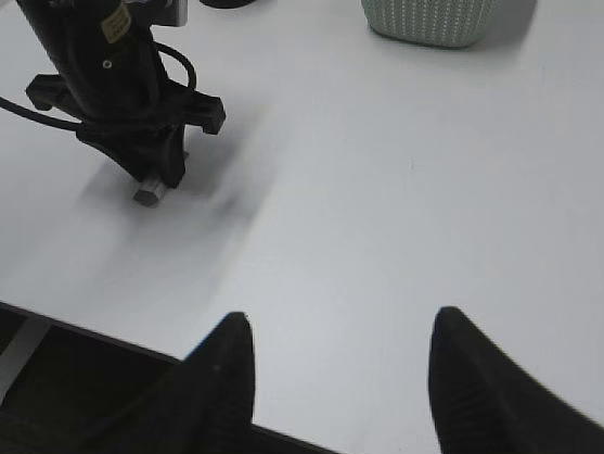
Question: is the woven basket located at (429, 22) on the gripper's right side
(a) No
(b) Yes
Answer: b

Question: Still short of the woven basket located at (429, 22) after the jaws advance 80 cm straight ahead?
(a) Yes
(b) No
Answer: b

